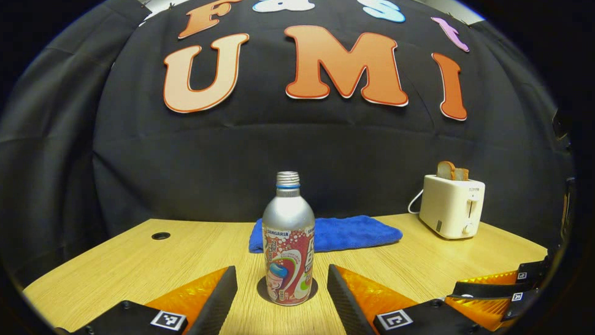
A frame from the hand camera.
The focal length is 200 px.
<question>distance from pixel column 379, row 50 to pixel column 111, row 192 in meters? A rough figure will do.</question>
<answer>1.02 m</answer>
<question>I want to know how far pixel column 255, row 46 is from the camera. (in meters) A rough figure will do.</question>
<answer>0.46 m</answer>
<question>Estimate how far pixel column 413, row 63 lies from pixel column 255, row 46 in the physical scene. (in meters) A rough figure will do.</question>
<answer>0.50 m</answer>
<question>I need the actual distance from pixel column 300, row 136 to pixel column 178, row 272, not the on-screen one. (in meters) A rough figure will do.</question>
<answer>0.43 m</answer>
